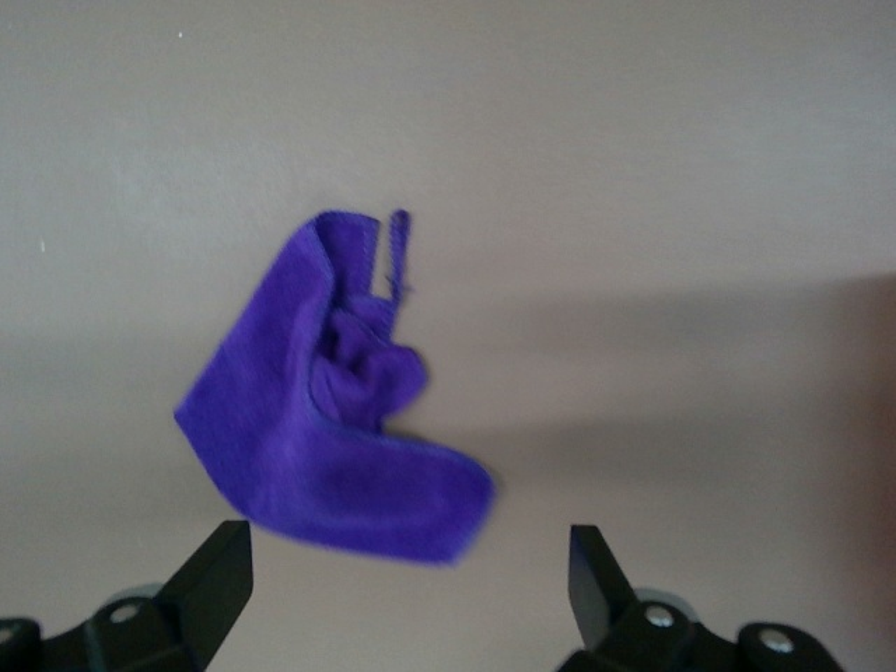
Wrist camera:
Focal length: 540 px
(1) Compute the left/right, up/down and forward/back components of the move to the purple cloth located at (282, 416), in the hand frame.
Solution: Left 7.7 centimetres / up 0.5 centimetres / forward 12.1 centimetres
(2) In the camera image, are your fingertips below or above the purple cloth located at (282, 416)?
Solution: Below
